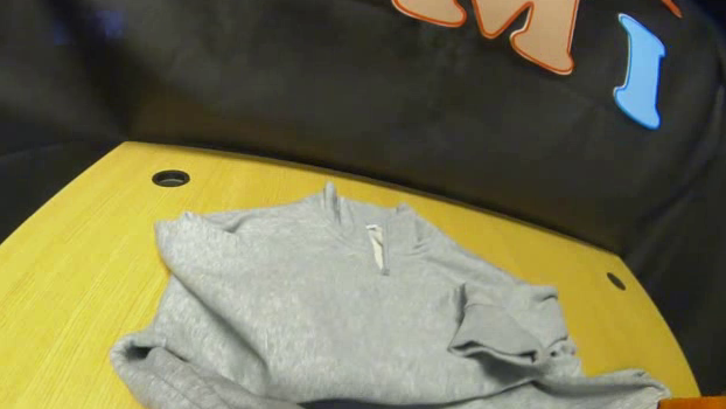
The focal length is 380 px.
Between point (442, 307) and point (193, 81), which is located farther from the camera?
point (193, 81)

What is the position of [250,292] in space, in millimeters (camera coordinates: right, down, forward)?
(-80, 71, 251)

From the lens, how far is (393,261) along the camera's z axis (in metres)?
0.40

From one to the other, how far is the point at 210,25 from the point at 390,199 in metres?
0.39

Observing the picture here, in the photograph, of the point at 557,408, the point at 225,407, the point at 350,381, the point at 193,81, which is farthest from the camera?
the point at 193,81

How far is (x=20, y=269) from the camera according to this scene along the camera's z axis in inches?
9.84

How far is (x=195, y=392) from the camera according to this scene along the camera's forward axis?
0.448ft

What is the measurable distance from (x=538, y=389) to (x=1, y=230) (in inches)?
31.19

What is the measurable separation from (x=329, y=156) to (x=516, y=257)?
338 mm

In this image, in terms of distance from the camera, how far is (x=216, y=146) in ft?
1.81

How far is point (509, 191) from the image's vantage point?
60.7 cm

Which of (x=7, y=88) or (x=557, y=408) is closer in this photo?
(x=557, y=408)

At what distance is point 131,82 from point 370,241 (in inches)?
16.26

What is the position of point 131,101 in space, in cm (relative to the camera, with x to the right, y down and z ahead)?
(-31.7, -19.4, 45.7)

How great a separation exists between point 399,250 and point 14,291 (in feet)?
1.34

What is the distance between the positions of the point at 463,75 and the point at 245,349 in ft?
1.59

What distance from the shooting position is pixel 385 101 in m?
0.53

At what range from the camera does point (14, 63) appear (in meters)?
0.33

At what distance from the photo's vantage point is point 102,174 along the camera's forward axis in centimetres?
45.0

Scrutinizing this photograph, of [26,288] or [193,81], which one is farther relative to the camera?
[193,81]

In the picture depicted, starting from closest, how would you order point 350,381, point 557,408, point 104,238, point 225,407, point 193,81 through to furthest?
point 225,407 < point 350,381 < point 557,408 < point 104,238 < point 193,81

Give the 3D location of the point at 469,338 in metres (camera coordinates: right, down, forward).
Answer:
(0.090, 0.112, 0.272)

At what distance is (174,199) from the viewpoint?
17.14 inches
